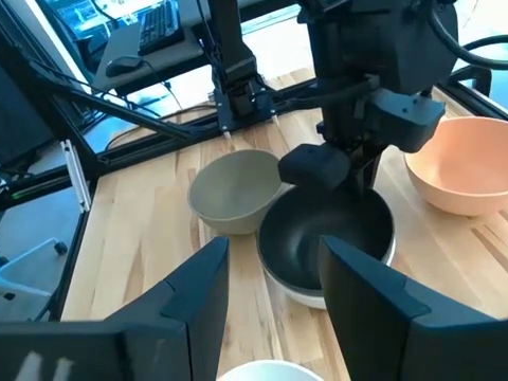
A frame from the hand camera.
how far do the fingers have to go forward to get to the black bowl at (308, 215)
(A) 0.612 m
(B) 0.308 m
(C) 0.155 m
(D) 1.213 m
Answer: B
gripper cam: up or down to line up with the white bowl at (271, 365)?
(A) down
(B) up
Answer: A
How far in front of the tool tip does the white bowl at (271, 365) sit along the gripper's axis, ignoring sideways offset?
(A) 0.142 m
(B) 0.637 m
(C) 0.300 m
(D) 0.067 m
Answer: A
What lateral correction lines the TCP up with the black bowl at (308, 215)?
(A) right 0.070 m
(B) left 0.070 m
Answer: A
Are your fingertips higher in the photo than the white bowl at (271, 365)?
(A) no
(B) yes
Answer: B
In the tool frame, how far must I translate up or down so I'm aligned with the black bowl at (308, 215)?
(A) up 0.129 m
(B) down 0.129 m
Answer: B
